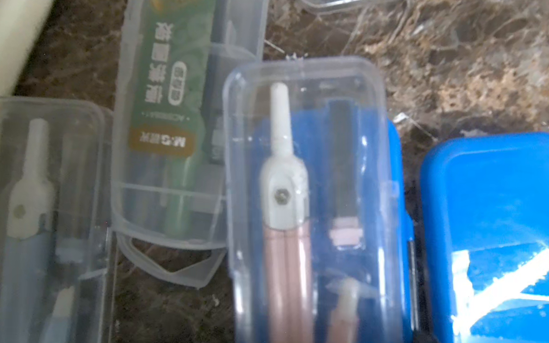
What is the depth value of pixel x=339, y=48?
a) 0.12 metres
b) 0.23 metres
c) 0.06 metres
a
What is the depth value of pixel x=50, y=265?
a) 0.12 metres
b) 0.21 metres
a
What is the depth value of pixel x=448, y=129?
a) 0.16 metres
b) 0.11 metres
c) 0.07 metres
b
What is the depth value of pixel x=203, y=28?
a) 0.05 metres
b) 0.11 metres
b
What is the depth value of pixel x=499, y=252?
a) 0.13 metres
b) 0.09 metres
b
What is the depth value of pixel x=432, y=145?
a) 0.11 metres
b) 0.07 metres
a
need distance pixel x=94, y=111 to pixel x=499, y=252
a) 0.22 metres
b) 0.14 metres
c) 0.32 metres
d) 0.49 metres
b
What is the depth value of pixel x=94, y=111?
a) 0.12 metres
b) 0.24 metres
a
